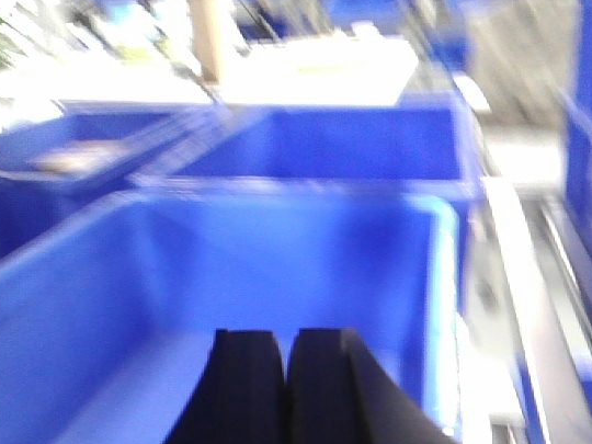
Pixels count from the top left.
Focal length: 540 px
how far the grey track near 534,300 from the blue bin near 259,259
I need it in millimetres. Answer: 314 millimetres or so.
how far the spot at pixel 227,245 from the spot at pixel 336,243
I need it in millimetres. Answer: 109 millimetres or so.
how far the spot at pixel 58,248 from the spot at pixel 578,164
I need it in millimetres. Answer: 704 millimetres or so.
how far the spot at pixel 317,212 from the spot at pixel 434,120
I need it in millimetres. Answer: 418 millimetres or so.
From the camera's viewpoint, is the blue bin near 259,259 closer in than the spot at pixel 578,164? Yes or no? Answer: yes
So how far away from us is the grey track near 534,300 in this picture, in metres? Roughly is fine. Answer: Approximately 0.62 metres.
